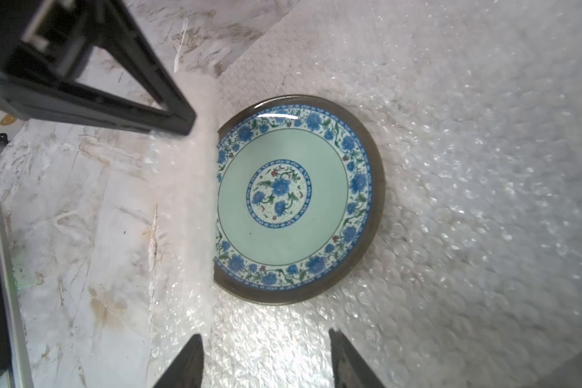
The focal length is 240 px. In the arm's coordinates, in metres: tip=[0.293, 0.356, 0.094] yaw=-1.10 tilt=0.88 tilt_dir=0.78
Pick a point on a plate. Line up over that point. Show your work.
Plate: at (294, 200)
Spot straight below the gripper: (306, 330)
Error right in the picture ≈ -0.005 m
Error up in the picture ≈ 0.088 m
Picture right, in the arm's axes = (cos(yaw), sin(yaw)) = (cos(-1.10), sin(-1.10)) = (0.454, -0.891)
Picture up, in the arm's axes = (-sin(yaw), cos(yaw)) = (0.891, 0.454)
Move = error right × picture right + error up × picture up = -0.005 × (0.454, -0.891) + 0.088 × (0.891, 0.454) = (0.076, 0.044) m
Target = tip + move = (0.293, 0.356) + (0.076, 0.044) = (0.369, 0.400) m
Length of the move = √(0.076² + 0.044²) = 0.088 m
Lined up before the move (within 0.02 m)? 0.088 ≥ 0.02, so no
